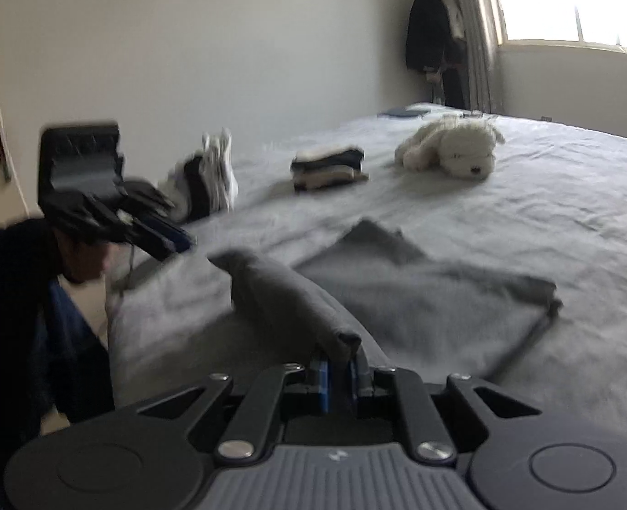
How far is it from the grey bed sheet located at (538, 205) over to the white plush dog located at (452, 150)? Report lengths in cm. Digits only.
22.3

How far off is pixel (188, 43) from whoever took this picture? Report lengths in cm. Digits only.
157.7

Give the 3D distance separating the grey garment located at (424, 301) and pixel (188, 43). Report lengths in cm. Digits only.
198.1

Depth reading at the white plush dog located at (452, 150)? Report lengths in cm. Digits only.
62.4

